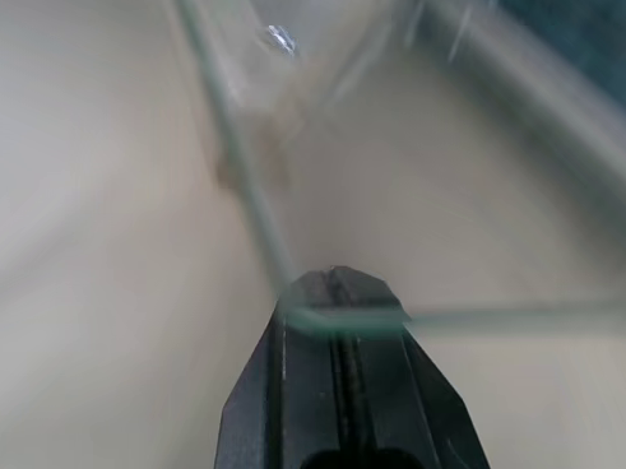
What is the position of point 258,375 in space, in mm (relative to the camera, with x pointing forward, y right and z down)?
(68, -7, 19)

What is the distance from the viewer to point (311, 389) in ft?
0.207

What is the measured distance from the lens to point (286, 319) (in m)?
0.075

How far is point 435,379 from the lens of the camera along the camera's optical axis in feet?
0.219

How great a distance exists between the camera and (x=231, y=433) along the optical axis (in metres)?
0.061

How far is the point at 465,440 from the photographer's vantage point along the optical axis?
0.060 metres

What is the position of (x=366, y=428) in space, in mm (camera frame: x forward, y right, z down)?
(59, 6, 23)

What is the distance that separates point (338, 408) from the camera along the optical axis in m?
0.062

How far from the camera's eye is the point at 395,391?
6.3 centimetres

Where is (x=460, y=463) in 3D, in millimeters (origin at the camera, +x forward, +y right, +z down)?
(58, 17, 27)

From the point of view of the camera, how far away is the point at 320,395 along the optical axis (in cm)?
6.2

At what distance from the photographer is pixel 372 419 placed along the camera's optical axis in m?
0.060
